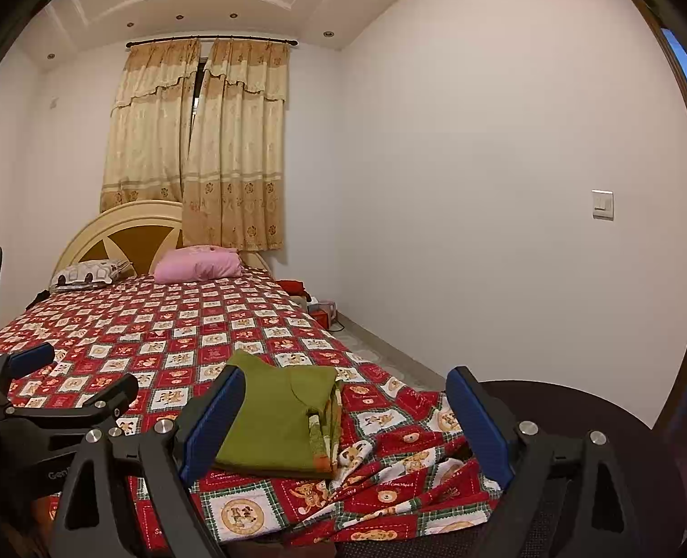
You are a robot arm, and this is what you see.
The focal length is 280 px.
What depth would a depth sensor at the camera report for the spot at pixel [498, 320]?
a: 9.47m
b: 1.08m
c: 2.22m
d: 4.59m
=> b
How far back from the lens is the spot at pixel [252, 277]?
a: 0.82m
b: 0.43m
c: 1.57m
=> c
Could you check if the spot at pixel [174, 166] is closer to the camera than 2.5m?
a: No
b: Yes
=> b
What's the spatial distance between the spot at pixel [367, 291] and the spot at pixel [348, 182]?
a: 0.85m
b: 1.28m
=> a
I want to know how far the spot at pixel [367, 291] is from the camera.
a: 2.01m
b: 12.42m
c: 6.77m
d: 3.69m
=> a
